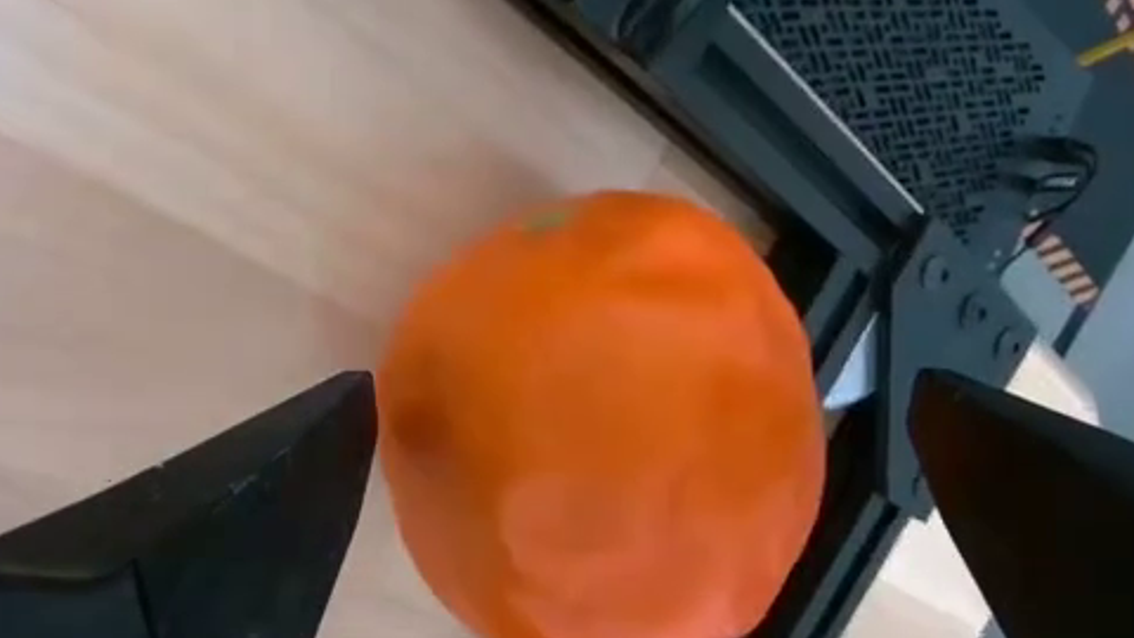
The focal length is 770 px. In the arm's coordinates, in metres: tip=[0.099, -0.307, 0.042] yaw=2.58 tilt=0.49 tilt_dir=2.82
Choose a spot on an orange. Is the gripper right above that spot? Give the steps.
Orange: at (601, 428)
Going straight down, the gripper lands at: (639, 396)
Offset right in the picture: about -0.007 m
Offset up in the picture: about -0.002 m
Picture right, in the arm's axes = (cos(yaw), sin(yaw)) = (cos(2.58), sin(2.58)) = (-0.846, 0.533)
Picture up, in the arm's axes = (-sin(yaw), cos(yaw)) = (-0.533, -0.846)
Move = offset right * picture right + offset up * picture up = -0.007 * (-0.846, 0.533) + (-0.002) * (-0.533, -0.846) = (0.007, -0.002) m
Target = tip + move = (0.099, -0.307) + (0.007, -0.002) = (0.106, -0.309) m
Distance to move = sqrt(0.007^2 + (-0.002)^2) = 0.007 m
Lined up (within 0.02 m)? 0.007 < 0.02, so yes
